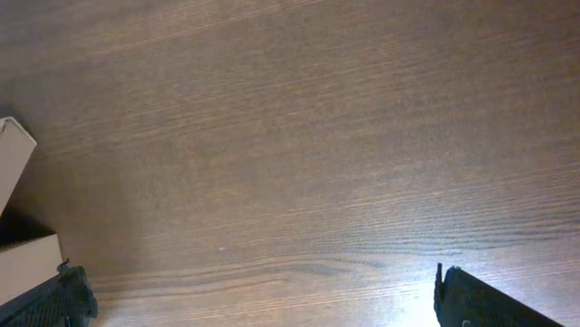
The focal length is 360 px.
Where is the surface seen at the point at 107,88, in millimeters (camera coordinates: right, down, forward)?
(-199, -82, 370)

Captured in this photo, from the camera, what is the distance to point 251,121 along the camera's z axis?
1.197ft

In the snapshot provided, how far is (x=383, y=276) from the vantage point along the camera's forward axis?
36.7cm

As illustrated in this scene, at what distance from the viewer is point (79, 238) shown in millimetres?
380

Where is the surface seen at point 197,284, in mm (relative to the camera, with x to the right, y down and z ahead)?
(-100, 130, 377)

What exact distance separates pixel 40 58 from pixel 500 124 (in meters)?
0.49

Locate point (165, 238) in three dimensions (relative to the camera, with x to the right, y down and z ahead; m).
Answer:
(-0.135, 0.081, 0.376)

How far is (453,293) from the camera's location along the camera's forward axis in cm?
9.1

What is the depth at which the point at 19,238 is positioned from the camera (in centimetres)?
38.4

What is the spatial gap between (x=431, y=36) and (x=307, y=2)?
127 millimetres

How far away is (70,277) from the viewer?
8.3cm

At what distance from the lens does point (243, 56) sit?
1.187ft

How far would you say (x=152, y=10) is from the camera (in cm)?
36.3

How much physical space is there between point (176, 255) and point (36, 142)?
0.666ft

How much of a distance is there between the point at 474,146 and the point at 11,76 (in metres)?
0.50

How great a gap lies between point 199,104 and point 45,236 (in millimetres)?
223

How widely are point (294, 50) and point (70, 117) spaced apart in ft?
0.84

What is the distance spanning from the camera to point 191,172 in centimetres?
37.1
